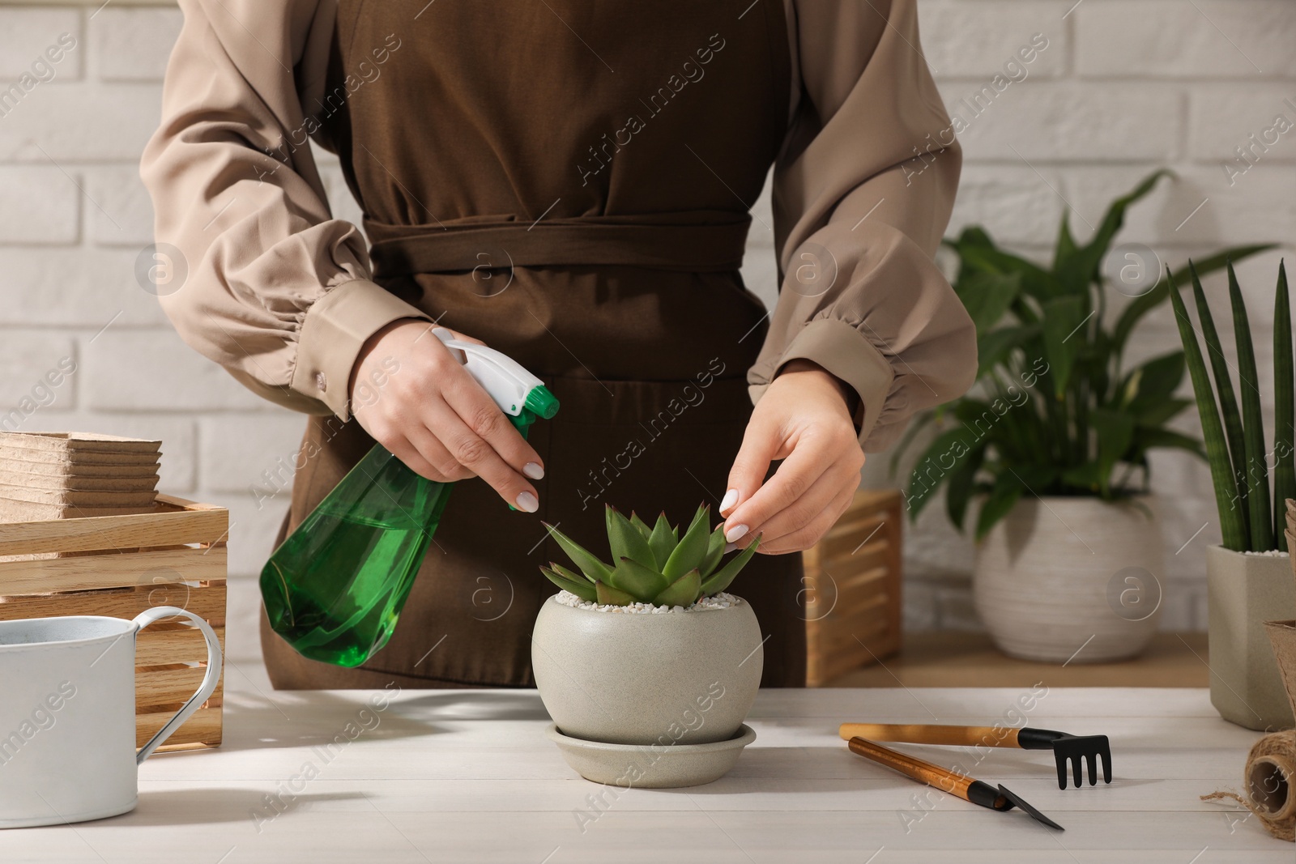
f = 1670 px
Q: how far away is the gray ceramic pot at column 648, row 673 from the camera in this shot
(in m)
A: 0.991 metres.
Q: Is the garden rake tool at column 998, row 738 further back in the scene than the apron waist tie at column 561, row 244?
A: No.
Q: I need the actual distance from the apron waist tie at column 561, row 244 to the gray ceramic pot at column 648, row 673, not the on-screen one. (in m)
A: 0.464 metres.
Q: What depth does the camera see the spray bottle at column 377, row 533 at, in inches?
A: 45.5 inches.
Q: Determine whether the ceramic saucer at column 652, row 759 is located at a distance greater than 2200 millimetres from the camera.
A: No.
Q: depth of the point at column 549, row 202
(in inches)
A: 53.4 inches.
